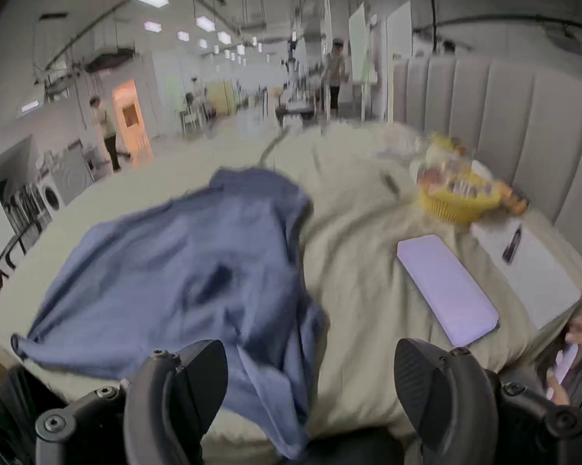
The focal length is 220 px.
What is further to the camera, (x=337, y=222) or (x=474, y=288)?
(x=337, y=222)

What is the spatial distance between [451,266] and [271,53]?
6.64 m

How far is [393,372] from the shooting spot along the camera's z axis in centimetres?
16.5

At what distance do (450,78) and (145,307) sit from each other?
40.16 inches

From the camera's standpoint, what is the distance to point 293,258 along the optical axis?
29.9 cm

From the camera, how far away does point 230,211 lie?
1.417 ft

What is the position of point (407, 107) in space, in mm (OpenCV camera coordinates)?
(540, -614, 853)

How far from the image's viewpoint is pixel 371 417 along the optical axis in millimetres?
139

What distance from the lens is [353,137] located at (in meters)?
0.75

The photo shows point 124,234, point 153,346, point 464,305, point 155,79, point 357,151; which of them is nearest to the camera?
point 464,305

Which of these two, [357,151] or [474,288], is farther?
[357,151]

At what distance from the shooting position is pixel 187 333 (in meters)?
0.23

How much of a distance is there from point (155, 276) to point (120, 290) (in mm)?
81

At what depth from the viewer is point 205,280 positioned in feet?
0.97

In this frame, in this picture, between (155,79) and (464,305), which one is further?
(155,79)

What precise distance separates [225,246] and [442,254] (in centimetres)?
33.3

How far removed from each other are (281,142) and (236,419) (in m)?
0.85

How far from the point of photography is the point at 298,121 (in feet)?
10.70

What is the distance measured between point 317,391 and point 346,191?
365 mm

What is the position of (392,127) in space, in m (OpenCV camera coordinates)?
(0.436, -0.469, 0.834)

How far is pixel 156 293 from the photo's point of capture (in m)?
0.29

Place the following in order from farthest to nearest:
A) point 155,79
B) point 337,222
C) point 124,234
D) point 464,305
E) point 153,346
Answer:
point 155,79
point 124,234
point 337,222
point 153,346
point 464,305

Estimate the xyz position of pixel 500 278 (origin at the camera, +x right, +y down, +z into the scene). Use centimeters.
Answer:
(28.9, 6.1, 20.7)
